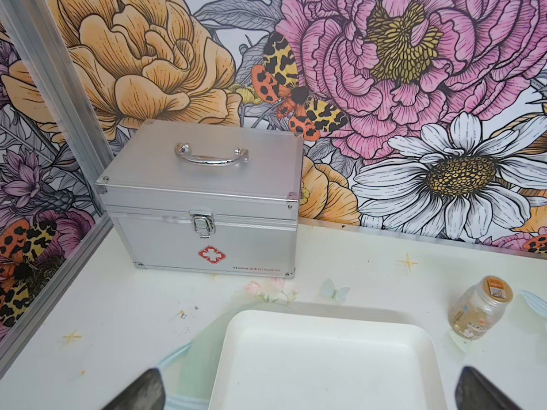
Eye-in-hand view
Prompt: How wide is the silver case from the gripper's point of view?
Response: 0.248 m.

Prompt: Depth reading at the silver case?
Response: 0.374 m.

